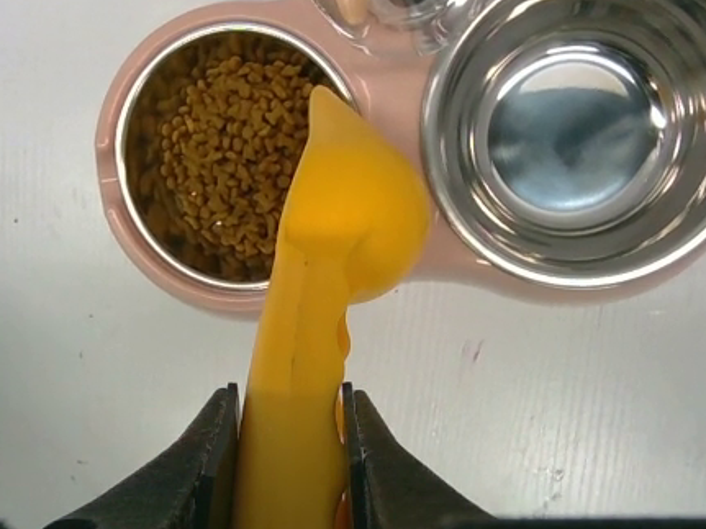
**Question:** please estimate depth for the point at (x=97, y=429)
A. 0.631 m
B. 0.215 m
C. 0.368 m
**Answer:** C

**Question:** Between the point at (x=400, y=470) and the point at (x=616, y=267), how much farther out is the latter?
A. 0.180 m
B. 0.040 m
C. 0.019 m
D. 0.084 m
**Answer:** A

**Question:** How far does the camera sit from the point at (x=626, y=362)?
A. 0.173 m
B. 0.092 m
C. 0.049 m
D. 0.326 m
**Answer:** D

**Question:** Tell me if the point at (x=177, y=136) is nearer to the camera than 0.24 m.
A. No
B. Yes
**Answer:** A

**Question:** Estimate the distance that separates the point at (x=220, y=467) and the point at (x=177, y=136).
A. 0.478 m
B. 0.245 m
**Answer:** B

